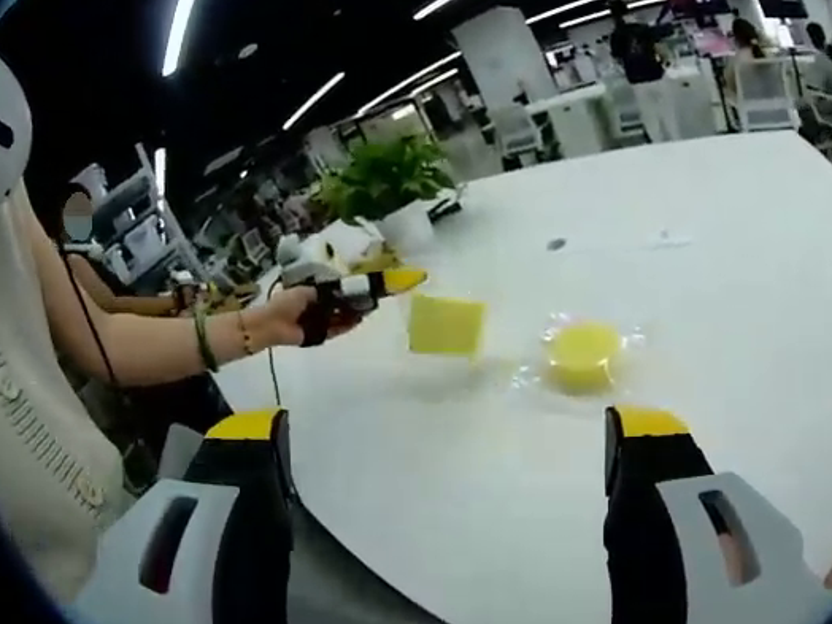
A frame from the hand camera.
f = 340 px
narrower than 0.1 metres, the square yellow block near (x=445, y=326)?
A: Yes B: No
A
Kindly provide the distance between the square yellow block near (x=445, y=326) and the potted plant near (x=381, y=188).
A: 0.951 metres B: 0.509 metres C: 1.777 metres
B
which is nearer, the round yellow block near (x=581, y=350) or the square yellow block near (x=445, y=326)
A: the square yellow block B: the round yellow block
B
